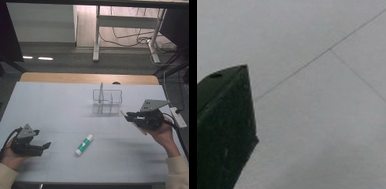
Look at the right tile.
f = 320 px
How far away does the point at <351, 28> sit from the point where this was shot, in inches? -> 6.6
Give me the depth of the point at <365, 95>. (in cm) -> 14.7
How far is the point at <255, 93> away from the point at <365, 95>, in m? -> 0.052
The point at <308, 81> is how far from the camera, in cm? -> 15.5
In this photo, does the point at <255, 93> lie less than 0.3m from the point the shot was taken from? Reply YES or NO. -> YES
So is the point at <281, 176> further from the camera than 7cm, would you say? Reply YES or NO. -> YES
